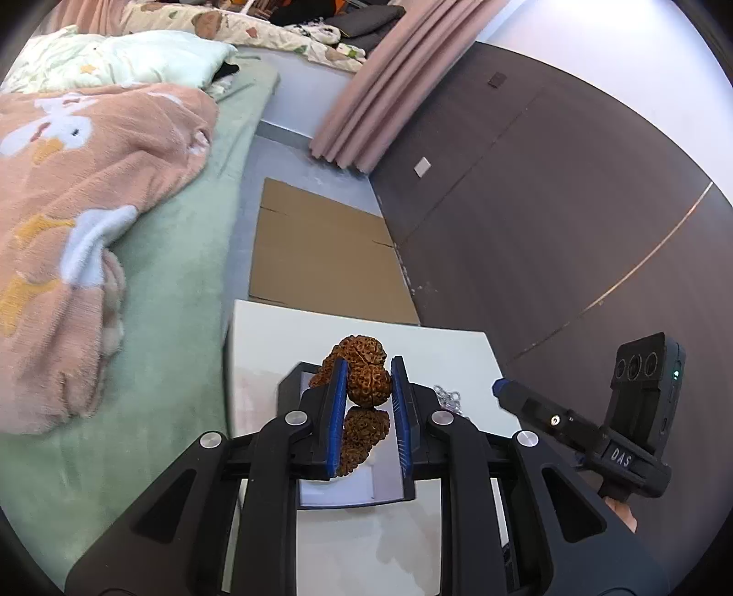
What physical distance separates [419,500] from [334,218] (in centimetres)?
121.7

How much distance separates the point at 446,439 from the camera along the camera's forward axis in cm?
7.1

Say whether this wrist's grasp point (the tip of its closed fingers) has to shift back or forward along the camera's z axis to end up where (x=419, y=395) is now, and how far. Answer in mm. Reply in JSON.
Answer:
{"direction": "back", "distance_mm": 35}

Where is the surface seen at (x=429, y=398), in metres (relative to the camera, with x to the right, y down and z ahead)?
(0.022, 0.037, 0.094)

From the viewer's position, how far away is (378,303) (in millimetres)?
1115

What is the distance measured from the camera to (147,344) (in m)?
0.197

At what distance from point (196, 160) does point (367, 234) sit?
105.8cm

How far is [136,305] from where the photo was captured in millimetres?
207

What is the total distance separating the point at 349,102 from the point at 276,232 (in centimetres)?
83.0

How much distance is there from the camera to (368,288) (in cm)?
113.5

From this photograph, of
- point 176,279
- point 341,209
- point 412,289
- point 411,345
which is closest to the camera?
point 176,279

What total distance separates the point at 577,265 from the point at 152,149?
1.005 meters

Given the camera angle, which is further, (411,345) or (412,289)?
(412,289)

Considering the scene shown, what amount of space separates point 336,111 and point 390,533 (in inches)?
64.33

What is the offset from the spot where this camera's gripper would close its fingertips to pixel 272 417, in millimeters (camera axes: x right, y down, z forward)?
(-85, 77, 99)

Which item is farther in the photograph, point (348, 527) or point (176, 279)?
point (176, 279)

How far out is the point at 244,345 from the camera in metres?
0.256

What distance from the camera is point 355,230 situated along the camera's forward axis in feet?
4.372

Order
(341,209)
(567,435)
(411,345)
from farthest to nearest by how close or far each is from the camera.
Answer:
(341,209)
(411,345)
(567,435)

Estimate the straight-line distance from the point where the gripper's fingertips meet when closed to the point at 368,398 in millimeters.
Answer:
19

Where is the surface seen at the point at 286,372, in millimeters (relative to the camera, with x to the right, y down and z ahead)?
(-79, 78, 266)

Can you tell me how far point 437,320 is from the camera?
3.624ft

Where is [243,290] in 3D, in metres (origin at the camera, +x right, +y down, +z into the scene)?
(-0.378, -0.012, 0.812)

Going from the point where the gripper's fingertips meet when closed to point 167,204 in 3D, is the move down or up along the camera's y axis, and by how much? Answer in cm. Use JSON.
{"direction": "up", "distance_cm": 15.4}

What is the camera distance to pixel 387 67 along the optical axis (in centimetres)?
110.3

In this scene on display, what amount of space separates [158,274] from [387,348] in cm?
29.1

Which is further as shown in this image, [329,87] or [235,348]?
[329,87]
